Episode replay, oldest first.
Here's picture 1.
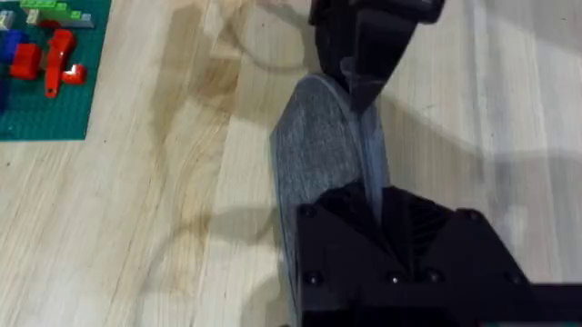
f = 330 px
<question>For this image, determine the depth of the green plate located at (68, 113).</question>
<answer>30.9 cm</answer>
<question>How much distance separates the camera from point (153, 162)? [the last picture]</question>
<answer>29.5 cm</answer>
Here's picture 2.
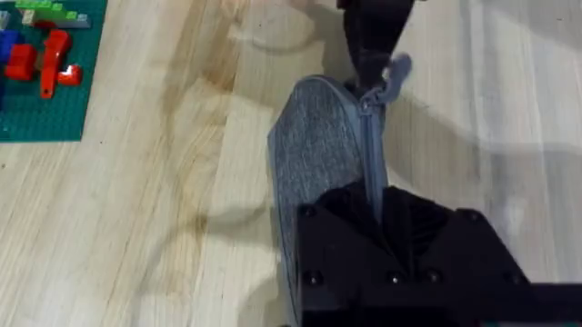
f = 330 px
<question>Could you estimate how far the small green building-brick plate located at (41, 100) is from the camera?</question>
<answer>31.0 cm</answer>
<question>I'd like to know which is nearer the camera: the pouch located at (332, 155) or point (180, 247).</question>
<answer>the pouch located at (332, 155)</answer>
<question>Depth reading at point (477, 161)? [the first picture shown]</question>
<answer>28.7 cm</answer>
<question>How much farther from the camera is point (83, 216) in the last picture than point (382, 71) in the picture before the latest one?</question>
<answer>13.1 cm</answer>
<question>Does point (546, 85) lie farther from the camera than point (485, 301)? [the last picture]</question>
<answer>yes</answer>
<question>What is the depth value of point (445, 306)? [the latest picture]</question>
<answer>8.7 cm</answer>
